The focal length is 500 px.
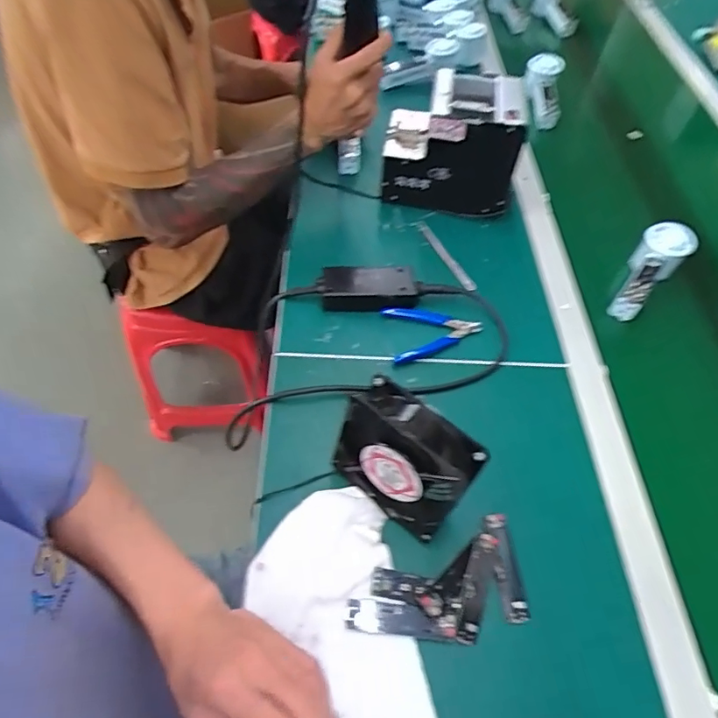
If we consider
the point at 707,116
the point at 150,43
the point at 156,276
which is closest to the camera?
the point at 150,43

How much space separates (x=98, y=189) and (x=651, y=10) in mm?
1351

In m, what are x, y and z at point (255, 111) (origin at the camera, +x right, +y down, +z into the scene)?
(-0.200, -0.478, 0.974)

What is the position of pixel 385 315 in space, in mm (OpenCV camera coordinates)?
(33, -54, 629)

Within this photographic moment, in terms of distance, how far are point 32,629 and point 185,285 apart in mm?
653

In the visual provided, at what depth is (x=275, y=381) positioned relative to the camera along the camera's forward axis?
601mm

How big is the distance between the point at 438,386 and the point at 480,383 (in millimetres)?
52

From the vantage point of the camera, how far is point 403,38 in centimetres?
109.0

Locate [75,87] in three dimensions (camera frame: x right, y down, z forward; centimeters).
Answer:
(-30.5, -29.2, 54.2)

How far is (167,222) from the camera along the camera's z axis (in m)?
0.68

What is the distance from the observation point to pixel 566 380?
59.1 cm

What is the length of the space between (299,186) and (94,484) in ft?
1.79

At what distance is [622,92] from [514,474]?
4.219 ft

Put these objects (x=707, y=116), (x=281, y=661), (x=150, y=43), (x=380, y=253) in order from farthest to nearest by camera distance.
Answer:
(x=707, y=116), (x=380, y=253), (x=150, y=43), (x=281, y=661)

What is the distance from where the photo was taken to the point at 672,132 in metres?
1.22

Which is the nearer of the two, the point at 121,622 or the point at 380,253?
the point at 121,622

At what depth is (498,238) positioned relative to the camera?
761mm

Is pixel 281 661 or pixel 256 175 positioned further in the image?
pixel 256 175

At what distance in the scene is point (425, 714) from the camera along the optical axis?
1.310 ft

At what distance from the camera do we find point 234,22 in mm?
2178

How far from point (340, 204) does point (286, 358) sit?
306 mm

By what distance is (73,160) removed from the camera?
2.281 ft

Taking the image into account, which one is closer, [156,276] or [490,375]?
[490,375]
